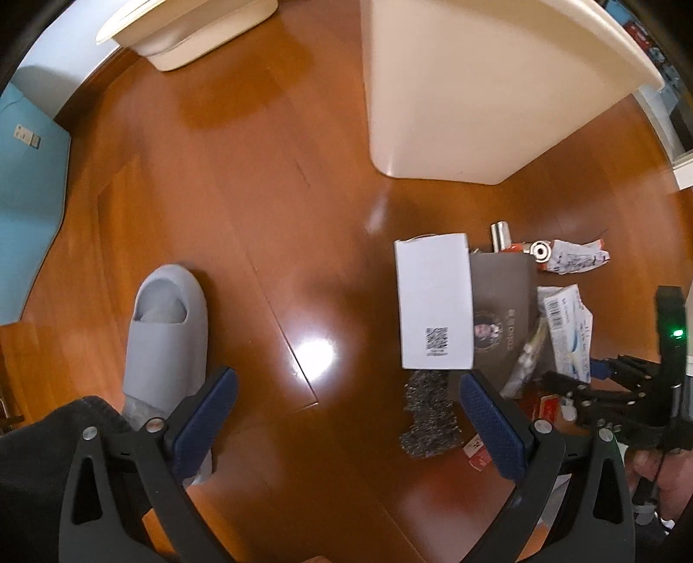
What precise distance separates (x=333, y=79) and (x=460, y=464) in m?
0.514

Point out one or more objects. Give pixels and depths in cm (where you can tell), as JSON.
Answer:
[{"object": "beige lidded tub", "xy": [186, 30]}, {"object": "dark wiry scrap", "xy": [428, 415], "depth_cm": 23.7}, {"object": "grey slipper", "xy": [166, 333], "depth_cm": 21.7}, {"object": "beige bin", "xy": [476, 87], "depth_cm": 10.7}, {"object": "white carton", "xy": [433, 303], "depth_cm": 17.2}, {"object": "teal cabinet", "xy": [26, 195]}]

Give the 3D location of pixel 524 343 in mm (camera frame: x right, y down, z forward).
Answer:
(160, 44, 196)

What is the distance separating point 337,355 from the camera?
0.260 metres

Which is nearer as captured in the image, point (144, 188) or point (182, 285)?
point (182, 285)

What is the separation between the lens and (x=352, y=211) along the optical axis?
0.264 meters

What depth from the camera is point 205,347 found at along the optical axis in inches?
10.00

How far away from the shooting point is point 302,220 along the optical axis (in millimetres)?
265

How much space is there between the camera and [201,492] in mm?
262

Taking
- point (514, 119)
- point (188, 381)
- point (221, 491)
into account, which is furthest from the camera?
point (221, 491)

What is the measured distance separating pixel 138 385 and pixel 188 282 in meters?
0.120

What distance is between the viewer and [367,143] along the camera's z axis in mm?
265

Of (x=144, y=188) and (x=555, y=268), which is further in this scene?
(x=144, y=188)

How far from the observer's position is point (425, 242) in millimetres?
173

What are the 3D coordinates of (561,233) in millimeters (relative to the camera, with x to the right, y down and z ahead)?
(280, -78, 255)

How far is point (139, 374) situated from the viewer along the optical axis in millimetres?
197

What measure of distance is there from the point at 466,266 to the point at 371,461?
233mm

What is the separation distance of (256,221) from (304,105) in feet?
0.537
